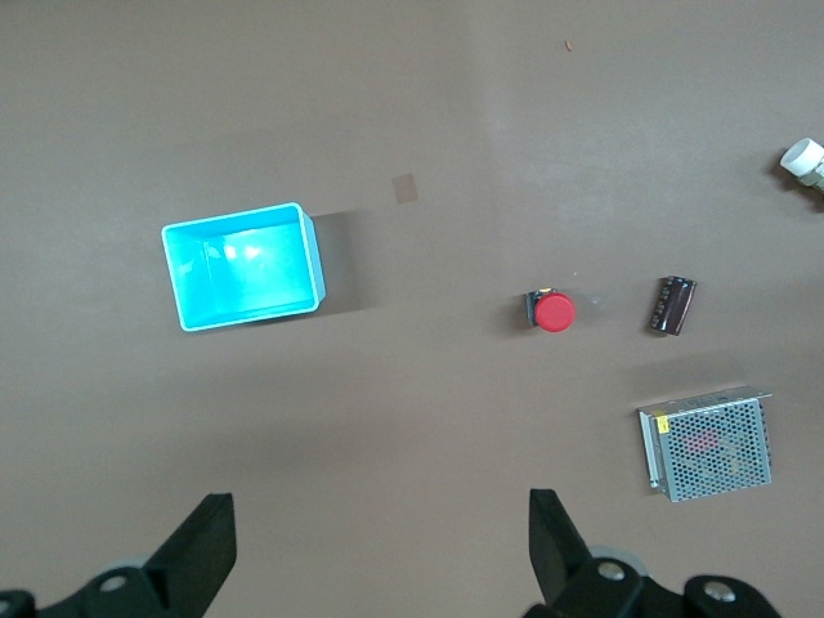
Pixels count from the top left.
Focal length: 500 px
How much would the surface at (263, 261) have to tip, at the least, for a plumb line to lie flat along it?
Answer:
about 89°
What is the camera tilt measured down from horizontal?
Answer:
about 84°
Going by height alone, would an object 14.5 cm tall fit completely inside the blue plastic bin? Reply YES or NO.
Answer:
NO
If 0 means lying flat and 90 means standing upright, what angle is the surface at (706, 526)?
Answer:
about 0°
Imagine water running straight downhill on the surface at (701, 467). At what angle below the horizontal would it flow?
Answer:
about 1°
